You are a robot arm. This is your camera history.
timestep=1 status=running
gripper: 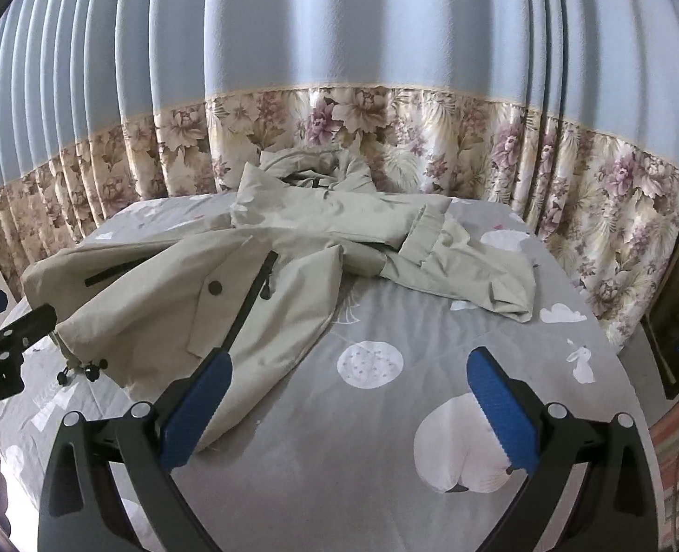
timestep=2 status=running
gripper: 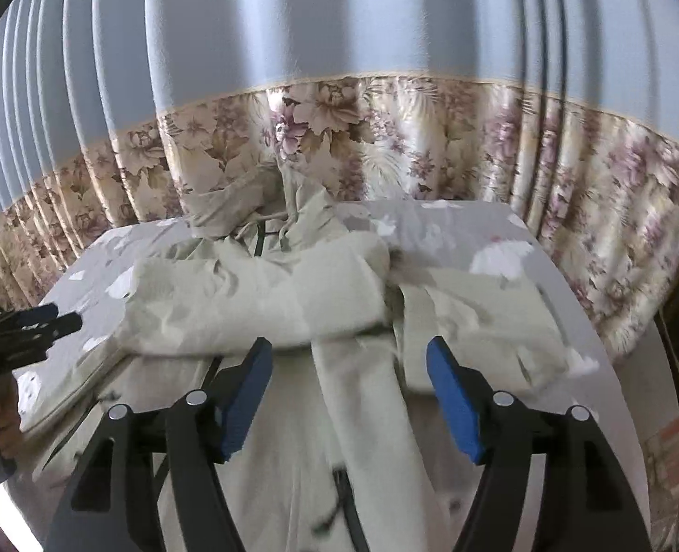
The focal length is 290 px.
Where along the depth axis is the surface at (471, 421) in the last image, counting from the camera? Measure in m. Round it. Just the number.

0.07

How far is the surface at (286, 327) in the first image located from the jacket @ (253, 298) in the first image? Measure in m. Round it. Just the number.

0.05

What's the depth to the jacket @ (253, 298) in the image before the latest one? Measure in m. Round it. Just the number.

0.30

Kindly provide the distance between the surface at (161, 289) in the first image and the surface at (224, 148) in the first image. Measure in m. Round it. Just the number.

0.49

